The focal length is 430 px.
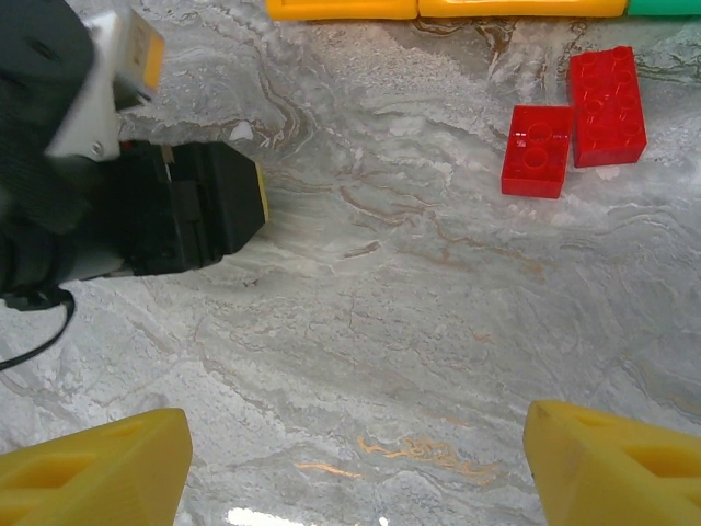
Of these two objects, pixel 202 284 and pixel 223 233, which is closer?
pixel 223 233

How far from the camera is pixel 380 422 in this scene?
0.240 metres

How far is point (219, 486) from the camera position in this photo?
25.9cm

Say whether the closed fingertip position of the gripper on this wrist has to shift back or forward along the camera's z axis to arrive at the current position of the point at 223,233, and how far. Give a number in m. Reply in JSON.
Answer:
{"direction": "forward", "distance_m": 0.132}

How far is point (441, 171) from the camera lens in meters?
0.273

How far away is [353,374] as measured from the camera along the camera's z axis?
253mm

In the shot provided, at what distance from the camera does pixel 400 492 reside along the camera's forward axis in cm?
22.6

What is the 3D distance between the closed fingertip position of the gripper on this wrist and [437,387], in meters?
0.153

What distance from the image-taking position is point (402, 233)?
10.60 inches

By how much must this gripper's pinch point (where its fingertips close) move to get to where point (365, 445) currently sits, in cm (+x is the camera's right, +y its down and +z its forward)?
(0.6, 6.7, 14.6)

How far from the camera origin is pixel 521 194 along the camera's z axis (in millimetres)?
247

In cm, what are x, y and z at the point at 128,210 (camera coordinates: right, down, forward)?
(-10.2, -2.4, 19.5)

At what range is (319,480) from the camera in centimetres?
24.1

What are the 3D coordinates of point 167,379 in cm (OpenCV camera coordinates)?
(-12.7, 8.0, 29.3)

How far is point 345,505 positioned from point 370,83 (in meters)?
0.276

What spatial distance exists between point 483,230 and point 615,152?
7.9 centimetres

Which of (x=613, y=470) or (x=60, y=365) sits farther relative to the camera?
(x=60, y=365)

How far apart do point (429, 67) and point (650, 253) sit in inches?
7.26

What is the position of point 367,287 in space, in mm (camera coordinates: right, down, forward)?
(10, 15, 266)

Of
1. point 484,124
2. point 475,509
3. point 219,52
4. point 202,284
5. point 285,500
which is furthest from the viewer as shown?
point 219,52

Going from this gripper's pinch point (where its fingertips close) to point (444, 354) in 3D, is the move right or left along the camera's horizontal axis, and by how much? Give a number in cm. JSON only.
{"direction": "right", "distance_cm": 5.1}

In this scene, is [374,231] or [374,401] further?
[374,231]

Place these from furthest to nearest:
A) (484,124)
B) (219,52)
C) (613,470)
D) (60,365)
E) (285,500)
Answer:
(219,52)
(60,365)
(484,124)
(285,500)
(613,470)

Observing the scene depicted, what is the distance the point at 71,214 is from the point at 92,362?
0.206m

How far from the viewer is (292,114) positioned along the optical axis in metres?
0.327

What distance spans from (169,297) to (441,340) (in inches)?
7.83

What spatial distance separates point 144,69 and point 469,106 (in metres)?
0.194
